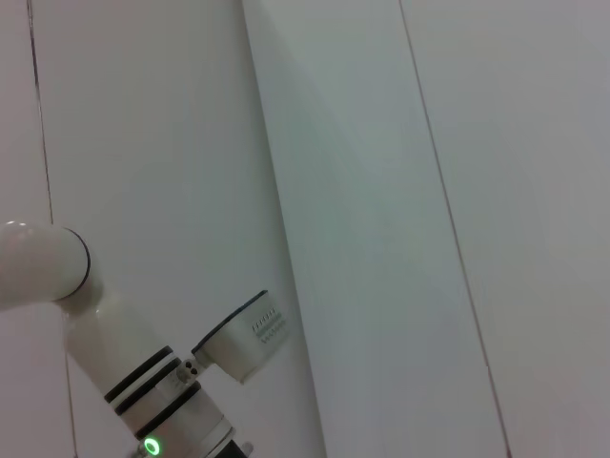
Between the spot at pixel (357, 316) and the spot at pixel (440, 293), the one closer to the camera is the spot at pixel (440, 293).
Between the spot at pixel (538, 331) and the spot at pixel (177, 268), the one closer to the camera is the spot at pixel (538, 331).
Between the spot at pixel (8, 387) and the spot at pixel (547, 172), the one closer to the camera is the spot at pixel (547, 172).
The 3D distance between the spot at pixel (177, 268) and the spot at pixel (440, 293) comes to forty-three centimetres.
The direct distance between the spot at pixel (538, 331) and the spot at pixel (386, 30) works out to thirty-eight centimetres.
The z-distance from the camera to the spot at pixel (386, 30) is sixty-nine centimetres.
